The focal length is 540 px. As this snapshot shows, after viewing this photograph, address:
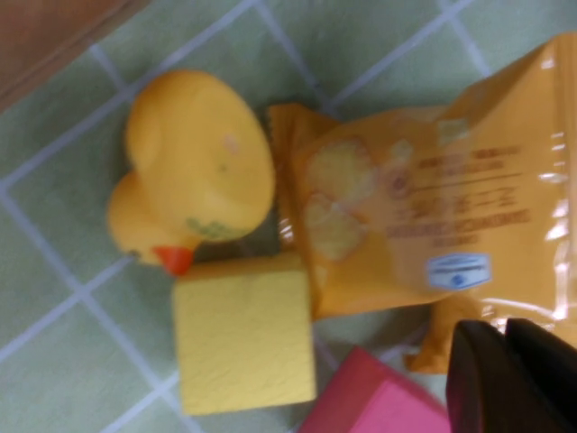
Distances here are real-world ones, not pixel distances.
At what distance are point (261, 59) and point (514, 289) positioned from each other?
0.107 m

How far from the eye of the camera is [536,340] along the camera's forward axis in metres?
0.100

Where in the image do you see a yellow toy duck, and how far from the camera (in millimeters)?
[194,171], 142 millimeters

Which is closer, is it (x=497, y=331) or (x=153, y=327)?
(x=497, y=331)

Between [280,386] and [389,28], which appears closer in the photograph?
[280,386]

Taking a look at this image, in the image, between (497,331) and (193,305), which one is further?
(193,305)

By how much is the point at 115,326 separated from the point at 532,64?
148mm

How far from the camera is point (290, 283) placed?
0.496 ft

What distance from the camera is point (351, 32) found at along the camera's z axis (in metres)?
0.186

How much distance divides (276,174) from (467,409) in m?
0.098

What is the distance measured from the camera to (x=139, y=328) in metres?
0.185

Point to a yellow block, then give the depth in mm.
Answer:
(243, 338), 151 mm

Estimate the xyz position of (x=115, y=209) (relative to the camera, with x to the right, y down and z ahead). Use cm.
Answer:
(-4.8, -0.4, 15.6)

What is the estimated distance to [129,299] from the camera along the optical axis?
18.4cm

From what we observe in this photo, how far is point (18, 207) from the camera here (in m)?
0.178

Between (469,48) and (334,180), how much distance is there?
0.251 ft

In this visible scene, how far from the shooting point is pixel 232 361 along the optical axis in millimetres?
150

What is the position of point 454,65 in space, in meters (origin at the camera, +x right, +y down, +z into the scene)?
(0.059, -0.055, 0.191)

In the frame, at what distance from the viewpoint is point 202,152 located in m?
0.146
